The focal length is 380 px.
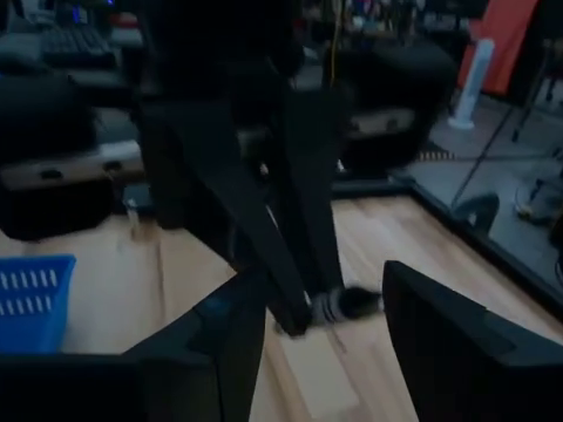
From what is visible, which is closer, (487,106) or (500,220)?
(500,220)

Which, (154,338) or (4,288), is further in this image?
(4,288)

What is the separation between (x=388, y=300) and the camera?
100mm

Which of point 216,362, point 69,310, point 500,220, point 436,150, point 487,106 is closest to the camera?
point 216,362

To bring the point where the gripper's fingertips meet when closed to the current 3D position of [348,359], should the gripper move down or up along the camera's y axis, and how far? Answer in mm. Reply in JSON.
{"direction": "down", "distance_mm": 107}

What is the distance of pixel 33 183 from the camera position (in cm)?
13.8

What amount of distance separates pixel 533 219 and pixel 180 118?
2.770 metres

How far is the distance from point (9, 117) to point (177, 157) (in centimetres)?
5.2

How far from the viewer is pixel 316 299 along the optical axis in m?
0.112

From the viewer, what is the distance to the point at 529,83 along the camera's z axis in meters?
3.785

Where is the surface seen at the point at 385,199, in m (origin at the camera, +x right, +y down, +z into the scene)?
(0.163, -0.017, 0.596)

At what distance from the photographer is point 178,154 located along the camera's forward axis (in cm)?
12.9

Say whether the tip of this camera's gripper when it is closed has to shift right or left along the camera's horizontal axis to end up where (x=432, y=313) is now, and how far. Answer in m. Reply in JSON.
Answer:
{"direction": "right", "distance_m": 0.018}

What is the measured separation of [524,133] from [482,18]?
1.217 m

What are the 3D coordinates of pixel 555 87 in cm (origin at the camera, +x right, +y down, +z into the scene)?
(266.5, -120.4, 363.8)

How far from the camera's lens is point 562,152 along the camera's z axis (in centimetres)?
329.3

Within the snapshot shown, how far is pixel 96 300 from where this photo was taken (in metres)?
0.350

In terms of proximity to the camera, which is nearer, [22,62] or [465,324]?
[465,324]

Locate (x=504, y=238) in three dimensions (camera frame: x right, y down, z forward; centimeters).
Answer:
(127.6, 15.8, 214.6)

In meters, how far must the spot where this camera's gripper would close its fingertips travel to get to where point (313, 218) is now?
0.021

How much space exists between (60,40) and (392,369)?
1.045 metres

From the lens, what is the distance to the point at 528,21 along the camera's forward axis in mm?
3620

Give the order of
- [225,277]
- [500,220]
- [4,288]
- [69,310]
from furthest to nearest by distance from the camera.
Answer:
1. [500,220]
2. [225,277]
3. [69,310]
4. [4,288]

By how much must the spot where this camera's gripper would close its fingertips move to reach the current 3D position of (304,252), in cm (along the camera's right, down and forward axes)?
(-0.5, -0.6, 1.2)

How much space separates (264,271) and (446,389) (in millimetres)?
51

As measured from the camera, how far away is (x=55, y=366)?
0.118ft

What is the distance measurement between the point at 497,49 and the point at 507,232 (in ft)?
8.489
